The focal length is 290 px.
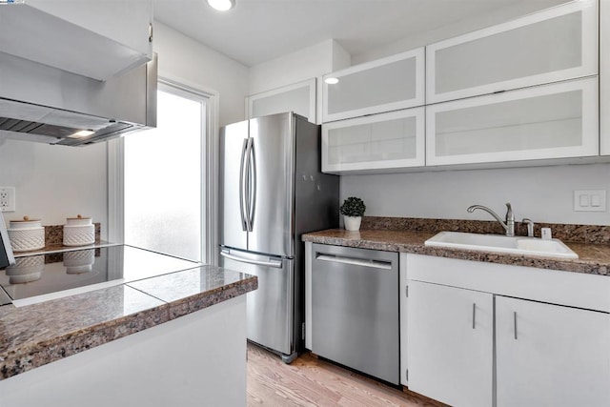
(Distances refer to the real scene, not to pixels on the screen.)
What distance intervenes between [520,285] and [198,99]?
2583 millimetres

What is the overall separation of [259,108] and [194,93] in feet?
1.98

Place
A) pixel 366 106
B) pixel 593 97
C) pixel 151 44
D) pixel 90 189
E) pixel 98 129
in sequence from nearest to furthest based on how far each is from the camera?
pixel 151 44
pixel 98 129
pixel 593 97
pixel 90 189
pixel 366 106

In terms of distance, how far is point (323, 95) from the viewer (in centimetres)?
239

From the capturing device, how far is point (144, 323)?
67cm

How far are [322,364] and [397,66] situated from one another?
2.15m

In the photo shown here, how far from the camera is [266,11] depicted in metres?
2.10

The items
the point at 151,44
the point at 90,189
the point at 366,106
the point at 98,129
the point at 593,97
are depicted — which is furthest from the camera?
the point at 366,106

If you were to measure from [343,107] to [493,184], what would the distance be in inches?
47.2

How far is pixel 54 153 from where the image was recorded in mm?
1602

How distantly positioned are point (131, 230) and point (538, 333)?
2583 millimetres

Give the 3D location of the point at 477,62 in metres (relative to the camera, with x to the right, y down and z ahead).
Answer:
(1.03, -0.85, 1.75)

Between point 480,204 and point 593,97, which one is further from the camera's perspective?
point 480,204

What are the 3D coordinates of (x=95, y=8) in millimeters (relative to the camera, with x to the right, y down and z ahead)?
(-524, -489, 732)

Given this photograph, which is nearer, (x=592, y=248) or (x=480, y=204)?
(x=592, y=248)

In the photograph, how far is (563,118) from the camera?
60.6 inches

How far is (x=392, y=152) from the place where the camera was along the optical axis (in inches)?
81.1

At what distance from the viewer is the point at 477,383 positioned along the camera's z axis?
4.88 ft

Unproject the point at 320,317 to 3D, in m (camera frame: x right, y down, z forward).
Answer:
(0.11, 0.80, 2.04)

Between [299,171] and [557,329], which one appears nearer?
[557,329]

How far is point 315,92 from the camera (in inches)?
98.3

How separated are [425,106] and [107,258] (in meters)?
1.97

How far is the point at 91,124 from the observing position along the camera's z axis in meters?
1.08
